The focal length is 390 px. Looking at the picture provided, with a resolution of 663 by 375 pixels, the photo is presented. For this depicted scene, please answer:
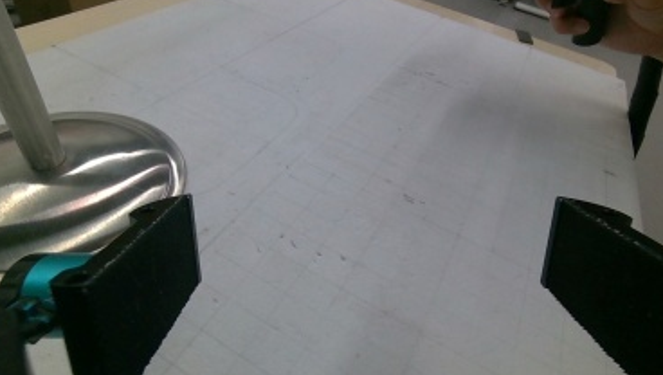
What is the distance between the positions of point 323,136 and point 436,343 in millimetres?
179

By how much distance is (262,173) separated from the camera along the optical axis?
0.274 metres

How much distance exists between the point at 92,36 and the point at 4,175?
0.692 feet

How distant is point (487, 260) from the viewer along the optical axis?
0.249 meters

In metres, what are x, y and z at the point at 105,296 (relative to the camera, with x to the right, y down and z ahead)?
(-0.035, 0.017, 0.060)

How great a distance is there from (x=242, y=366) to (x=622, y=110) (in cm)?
47.4

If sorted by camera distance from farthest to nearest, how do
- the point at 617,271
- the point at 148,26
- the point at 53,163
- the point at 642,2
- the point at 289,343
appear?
the point at 148,26 > the point at 642,2 > the point at 53,163 > the point at 289,343 > the point at 617,271

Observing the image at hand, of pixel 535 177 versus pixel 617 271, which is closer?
pixel 617 271

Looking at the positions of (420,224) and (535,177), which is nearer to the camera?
(420,224)

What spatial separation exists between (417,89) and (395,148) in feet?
0.348

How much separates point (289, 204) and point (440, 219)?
10.5 cm

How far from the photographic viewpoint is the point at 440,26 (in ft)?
1.723

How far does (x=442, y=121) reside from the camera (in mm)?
359

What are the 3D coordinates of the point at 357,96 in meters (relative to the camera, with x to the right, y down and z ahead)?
(0.025, -0.085, 0.367)

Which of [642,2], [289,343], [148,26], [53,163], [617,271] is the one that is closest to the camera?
[617,271]

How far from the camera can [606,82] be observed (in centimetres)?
48.5

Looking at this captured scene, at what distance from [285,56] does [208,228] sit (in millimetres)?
232

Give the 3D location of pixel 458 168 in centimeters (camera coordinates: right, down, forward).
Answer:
(10.2, -1.5, 31.4)

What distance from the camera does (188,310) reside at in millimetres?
190

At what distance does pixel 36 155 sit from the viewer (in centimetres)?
21.6

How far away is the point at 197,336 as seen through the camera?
18.2cm

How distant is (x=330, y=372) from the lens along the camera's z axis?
18.1 cm
